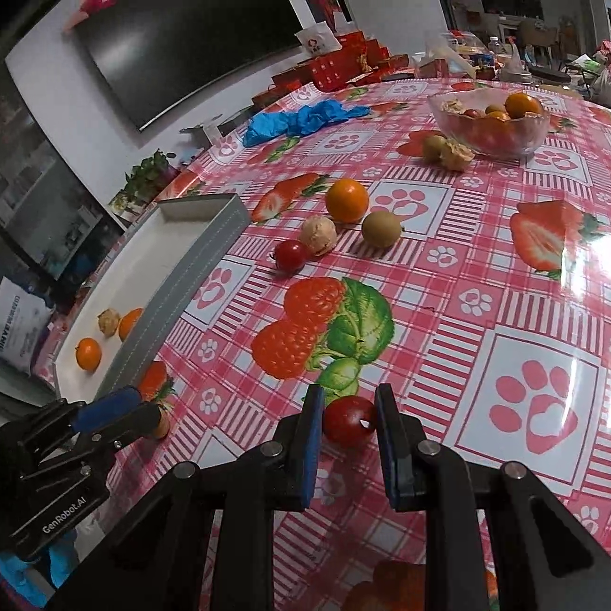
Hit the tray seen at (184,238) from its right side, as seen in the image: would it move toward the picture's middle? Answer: no
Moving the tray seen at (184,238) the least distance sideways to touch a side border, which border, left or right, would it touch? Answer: left
